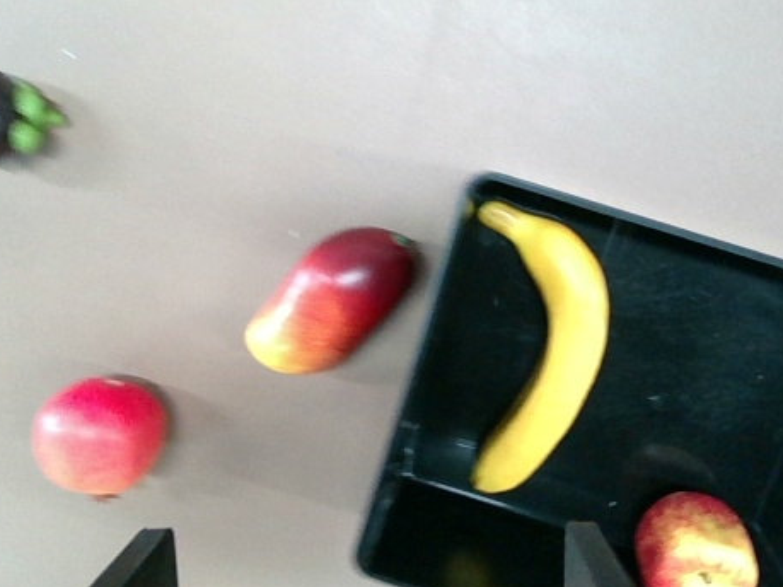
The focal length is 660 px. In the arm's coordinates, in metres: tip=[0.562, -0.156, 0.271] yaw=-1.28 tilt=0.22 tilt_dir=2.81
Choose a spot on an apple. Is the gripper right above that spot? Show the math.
Apple: at (695, 552)
Where the gripper would land: (454, 275)
Error right in the picture ≈ 0.148 m
Error up in the picture ≈ -0.152 m
Picture right, in the arm's axes = (cos(yaw), sin(yaw)) = (cos(-1.28), sin(-1.28)) = (0.287, -0.958)
Picture up, in the arm's axes = (-sin(yaw), cos(yaw)) = (0.958, 0.287)
Move = error right * picture right + error up * picture up = 0.148 * (0.287, -0.958) + (-0.152) * (0.958, 0.287) = (-0.103, -0.185) m
Goal = tip + move = (0.562, -0.156) + (-0.103, -0.185) = (0.459, -0.341) m
Length of the move = sqrt((-0.103)^2 + (-0.185)^2) = 0.212 m
Lined up (within 0.02 m)? 0.212 >= 0.02, so no
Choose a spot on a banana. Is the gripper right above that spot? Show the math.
Banana: at (553, 340)
Where the gripper would land: (454, 275)
Error right in the picture ≈ 0.062 m
Error up in the picture ≈ -0.030 m
Picture right, in the arm's axes = (cos(yaw), sin(yaw)) = (cos(-1.28), sin(-1.28)) = (0.287, -0.958)
Picture up, in the arm's axes = (-sin(yaw), cos(yaw)) = (0.958, 0.287)
Move = error right * picture right + error up * picture up = 0.062 * (0.287, -0.958) + (-0.030) * (0.958, 0.287) = (-0.011, -0.068) m
Goal = tip + move = (0.562, -0.156) + (-0.011, -0.068) = (0.551, -0.224) m
Length of the move = sqrt((-0.011)^2 + (-0.068)^2) = 0.069 m
Lined up (within 0.02 m)? 0.069 >= 0.02, so no
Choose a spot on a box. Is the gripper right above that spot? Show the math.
Box: at (761, 369)
Where the gripper would land: (454, 275)
Error right in the picture ≈ 0.197 m
Error up in the picture ≈ -0.059 m
Picture right, in the arm's axes = (cos(yaw), sin(yaw)) = (cos(-1.28), sin(-1.28)) = (0.287, -0.958)
Picture up, in the arm's axes = (-sin(yaw), cos(yaw)) = (0.958, 0.287)
Move = error right * picture right + error up * picture up = 0.197 * (0.287, -0.958) + (-0.059) * (0.958, 0.287) = (0.000, -0.206) m
Goal = tip + move = (0.562, -0.156) + (0.000, -0.206) = (0.562, -0.362) m
Length of the move = sqrt(0.000^2 + (-0.206)^2) = 0.206 m
Lined up (within 0.02 m)? 0.206 >= 0.02, so no
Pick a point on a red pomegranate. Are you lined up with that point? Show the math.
Red pomegranate: at (101, 434)
Where the gripper would land: (454, 275)
Error right in the picture ≈ -0.224 m
Error up in the picture ≈ -0.094 m
Picture right, in the arm's axes = (cos(yaw), sin(yaw)) = (cos(-1.28), sin(-1.28)) = (0.287, -0.958)
Picture up, in the arm's axes = (-sin(yaw), cos(yaw)) = (0.958, 0.287)
Move = error right * picture right + error up * picture up = -0.224 * (0.287, -0.958) + (-0.094) * (0.958, 0.287) = (-0.154, 0.188) m
Goal = tip + move = (0.562, -0.156) + (-0.154, 0.188) = (0.408, 0.032) m
Length of the move = sqrt((-0.154)^2 + 0.188^2) = 0.243 m
Lined up (within 0.02 m)? 0.243 >= 0.02, so no
